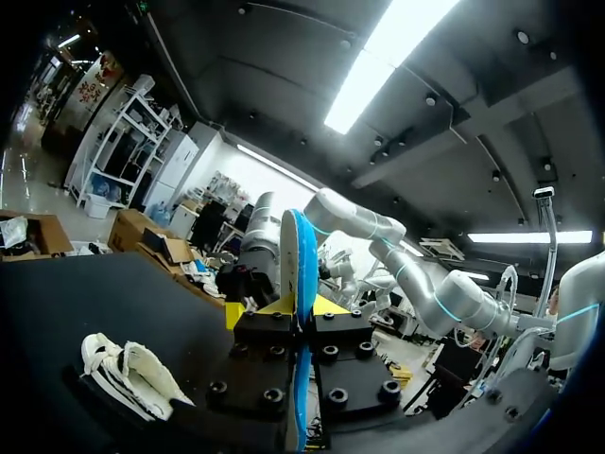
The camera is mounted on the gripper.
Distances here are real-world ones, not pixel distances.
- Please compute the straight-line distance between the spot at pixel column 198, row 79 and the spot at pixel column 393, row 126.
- 3.67m
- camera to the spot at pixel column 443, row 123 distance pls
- 1.78m
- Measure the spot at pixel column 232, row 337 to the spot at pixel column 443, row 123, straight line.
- 2.78m
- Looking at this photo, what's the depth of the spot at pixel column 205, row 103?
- 3.53m
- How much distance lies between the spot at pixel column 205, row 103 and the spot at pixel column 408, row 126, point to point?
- 4.13m
